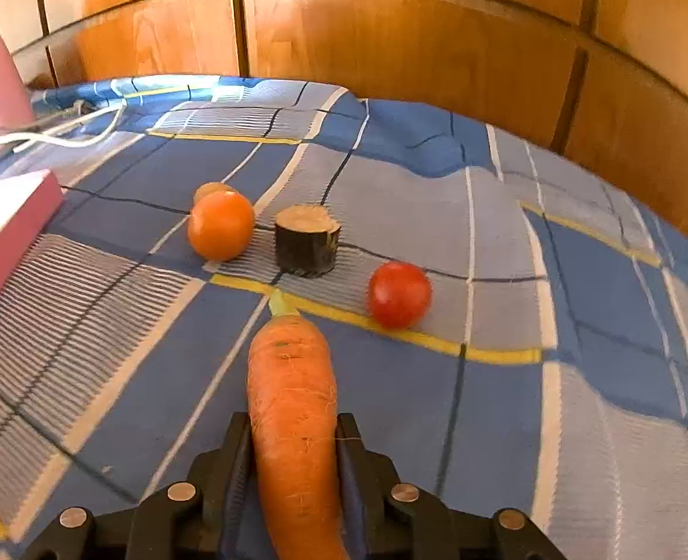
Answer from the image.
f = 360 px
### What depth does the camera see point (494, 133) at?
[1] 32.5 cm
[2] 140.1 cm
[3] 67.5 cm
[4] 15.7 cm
1

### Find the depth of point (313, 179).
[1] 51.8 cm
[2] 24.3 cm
2

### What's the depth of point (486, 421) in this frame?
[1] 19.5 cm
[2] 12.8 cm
2

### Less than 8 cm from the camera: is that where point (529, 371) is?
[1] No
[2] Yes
1

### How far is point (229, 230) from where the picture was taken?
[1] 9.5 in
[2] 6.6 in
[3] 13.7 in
2

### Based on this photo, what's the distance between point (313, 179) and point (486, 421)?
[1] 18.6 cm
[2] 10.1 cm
1

